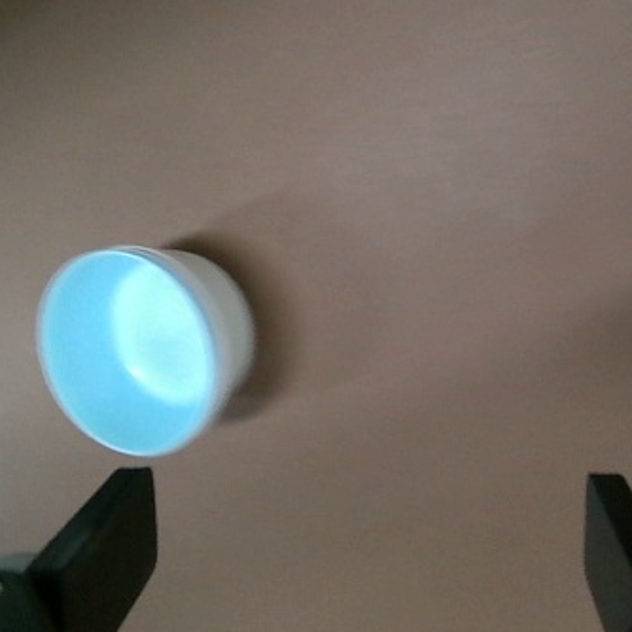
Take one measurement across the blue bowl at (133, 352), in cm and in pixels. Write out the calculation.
Actual size ≈ 13.2 cm
Edges: (36, 351), (254, 351)
Apparent size = 254 - 36 = 218 px
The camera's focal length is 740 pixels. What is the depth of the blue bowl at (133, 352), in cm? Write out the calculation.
Depth = focal length * actual size / apparent size = 740 * 13.2 / 218 = 44.8 cm
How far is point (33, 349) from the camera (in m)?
0.517
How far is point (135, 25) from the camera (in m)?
0.449
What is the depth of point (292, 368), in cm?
44.5
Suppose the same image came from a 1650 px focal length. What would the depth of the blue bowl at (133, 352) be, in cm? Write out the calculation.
Depth = focal length * actual size / apparent size = 1650 * 13.2 / 218 = 99.9 cm
